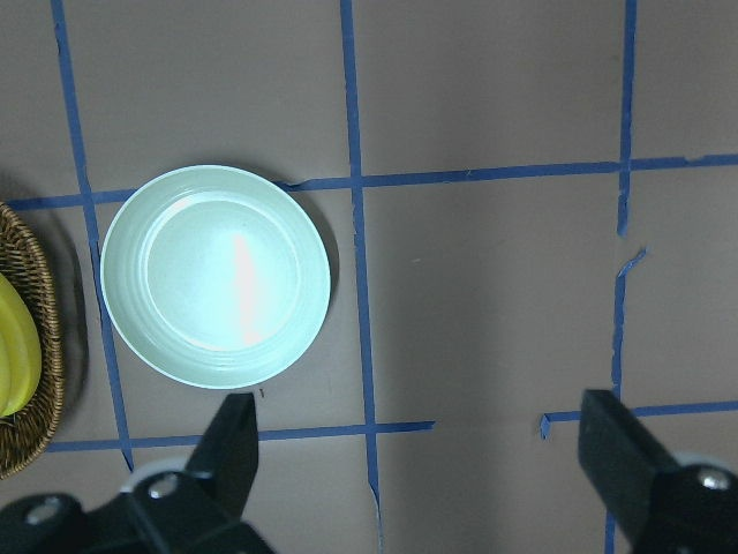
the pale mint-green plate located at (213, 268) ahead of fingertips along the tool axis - 32 cm
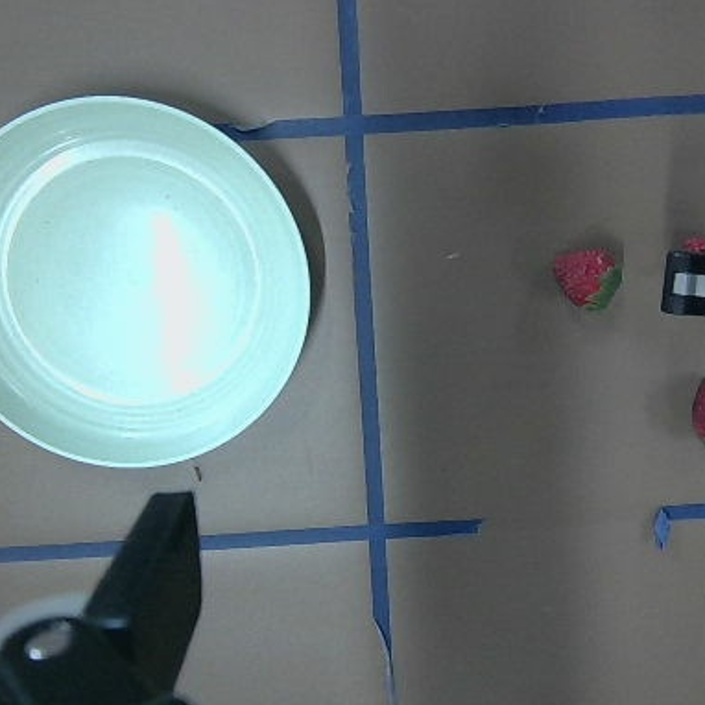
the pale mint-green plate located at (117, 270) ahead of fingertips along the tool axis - 31 cm
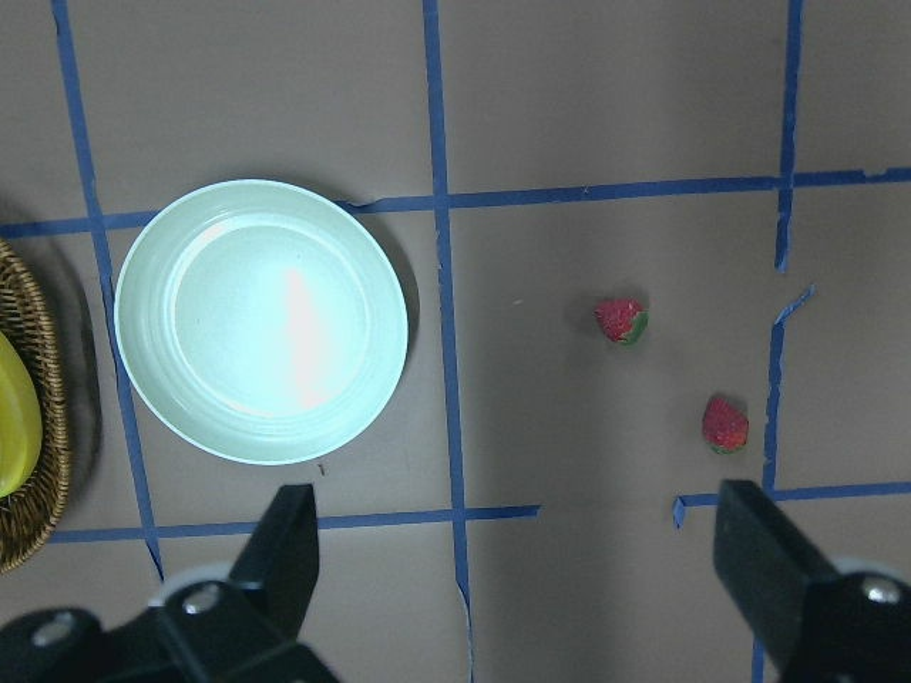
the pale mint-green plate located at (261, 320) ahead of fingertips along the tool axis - 31 cm
